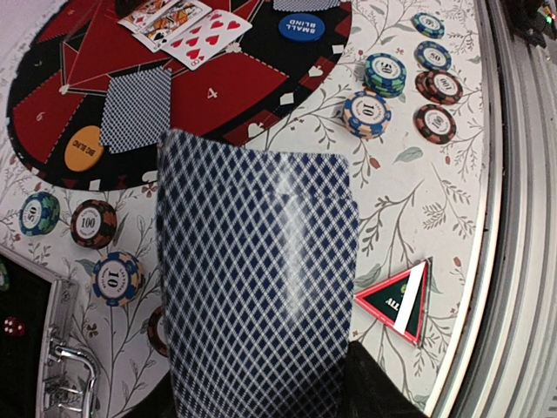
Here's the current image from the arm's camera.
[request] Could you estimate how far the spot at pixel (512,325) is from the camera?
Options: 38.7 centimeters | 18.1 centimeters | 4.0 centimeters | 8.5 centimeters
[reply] 18.1 centimeters
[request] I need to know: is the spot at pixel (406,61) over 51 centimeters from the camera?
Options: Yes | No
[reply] No
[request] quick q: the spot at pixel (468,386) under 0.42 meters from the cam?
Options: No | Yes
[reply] Yes
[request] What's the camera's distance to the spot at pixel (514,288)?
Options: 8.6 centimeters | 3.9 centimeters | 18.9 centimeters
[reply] 18.9 centimeters
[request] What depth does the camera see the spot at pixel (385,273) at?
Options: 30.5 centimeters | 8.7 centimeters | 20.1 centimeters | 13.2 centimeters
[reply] 20.1 centimeters
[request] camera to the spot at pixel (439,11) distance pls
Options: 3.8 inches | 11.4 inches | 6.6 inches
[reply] 11.4 inches
